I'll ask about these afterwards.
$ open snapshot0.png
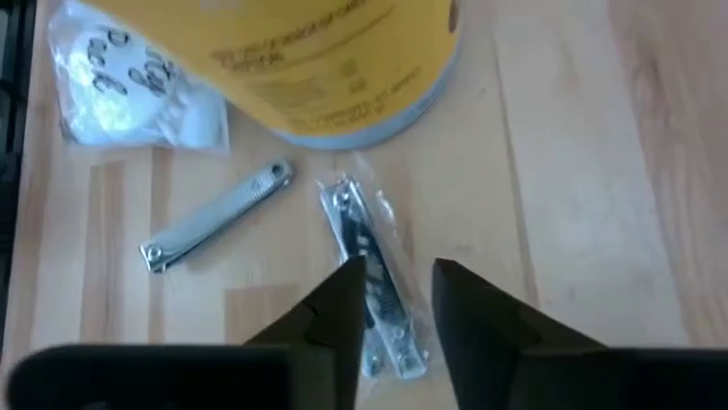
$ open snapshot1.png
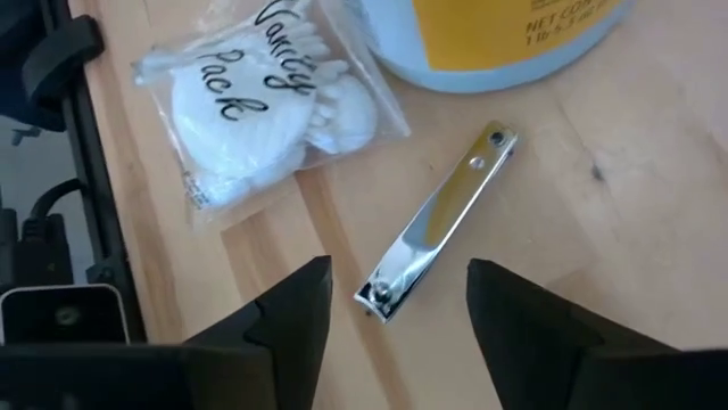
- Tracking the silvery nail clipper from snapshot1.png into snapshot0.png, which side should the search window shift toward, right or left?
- Left
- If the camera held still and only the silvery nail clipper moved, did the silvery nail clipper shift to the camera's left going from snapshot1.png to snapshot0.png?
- Yes
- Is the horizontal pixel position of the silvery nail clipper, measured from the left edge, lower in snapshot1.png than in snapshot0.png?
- No
